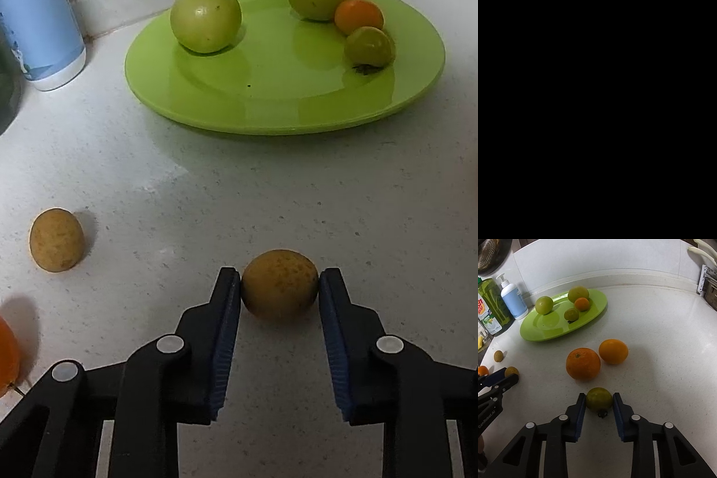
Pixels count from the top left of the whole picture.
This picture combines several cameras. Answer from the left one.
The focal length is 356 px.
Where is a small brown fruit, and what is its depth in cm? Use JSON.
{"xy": [57, 240], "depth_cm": 13.1}
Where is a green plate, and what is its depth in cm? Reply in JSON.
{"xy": [283, 111], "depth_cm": 18.0}
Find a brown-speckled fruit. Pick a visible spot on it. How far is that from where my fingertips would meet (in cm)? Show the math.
Where the fingertips would meet: pixel (278, 280), depth ≈ 13.1 cm
Brown-speckled fruit: pixel (279, 284), depth ≈ 10.9 cm
Forward = object depth - fingertip depth = 10.9 - 13.1 = -2.2 cm
Right of the fingertips ≈ 0.0 cm
Down from the fingertips ≈ -0.4 cm
Distance = √(forward² + right² + down²) = √((-2.2)² + 0.0² + (-0.4)²) = 2.2 cm
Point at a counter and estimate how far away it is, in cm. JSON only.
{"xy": [399, 258], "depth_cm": 14.0}
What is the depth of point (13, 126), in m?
0.222
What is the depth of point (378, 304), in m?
0.128
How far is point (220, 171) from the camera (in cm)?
17.7
